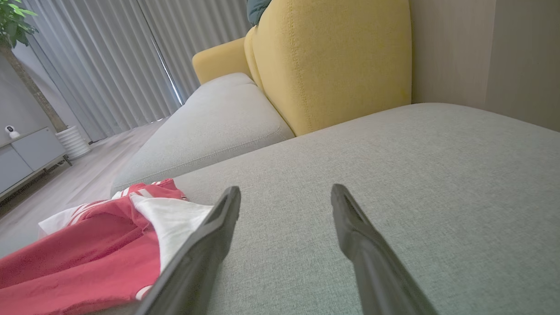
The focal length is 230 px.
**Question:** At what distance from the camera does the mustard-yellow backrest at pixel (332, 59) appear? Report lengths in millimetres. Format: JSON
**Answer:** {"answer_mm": 514}

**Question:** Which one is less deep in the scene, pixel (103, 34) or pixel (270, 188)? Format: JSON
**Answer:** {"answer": "pixel (270, 188)"}

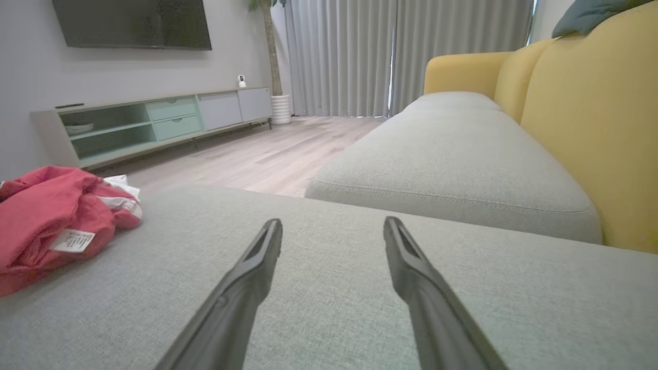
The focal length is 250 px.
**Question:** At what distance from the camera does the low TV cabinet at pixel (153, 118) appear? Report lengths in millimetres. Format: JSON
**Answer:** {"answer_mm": 1914}

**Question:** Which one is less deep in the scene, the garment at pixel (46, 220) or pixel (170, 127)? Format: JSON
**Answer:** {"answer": "garment at pixel (46, 220)"}

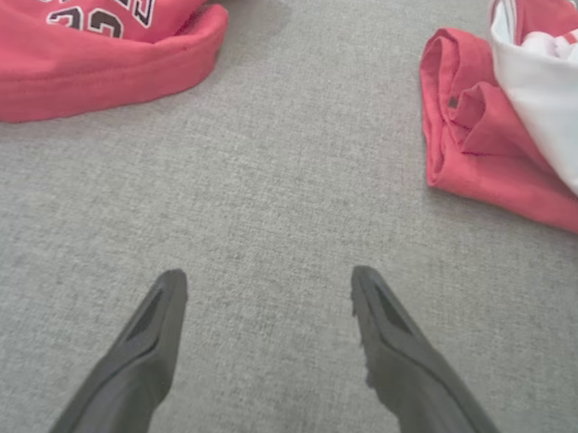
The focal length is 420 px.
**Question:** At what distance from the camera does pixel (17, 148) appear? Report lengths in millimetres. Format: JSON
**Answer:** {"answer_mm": 163}

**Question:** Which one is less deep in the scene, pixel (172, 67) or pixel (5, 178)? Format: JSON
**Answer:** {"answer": "pixel (5, 178)"}

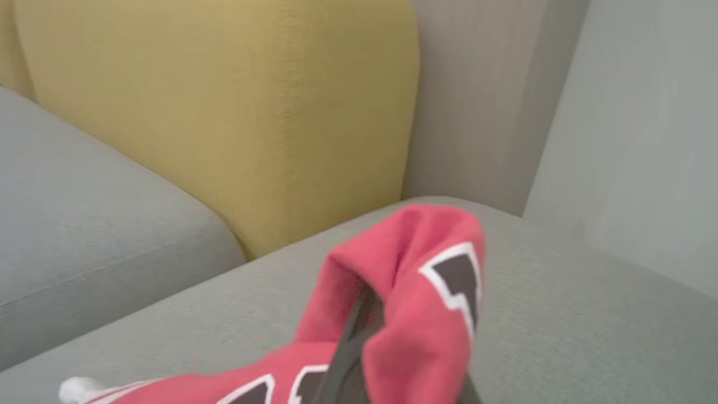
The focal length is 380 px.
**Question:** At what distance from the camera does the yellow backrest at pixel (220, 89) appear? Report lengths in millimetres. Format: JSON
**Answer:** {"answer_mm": 548}

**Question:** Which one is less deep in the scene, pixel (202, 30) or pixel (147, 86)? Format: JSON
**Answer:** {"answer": "pixel (202, 30)"}

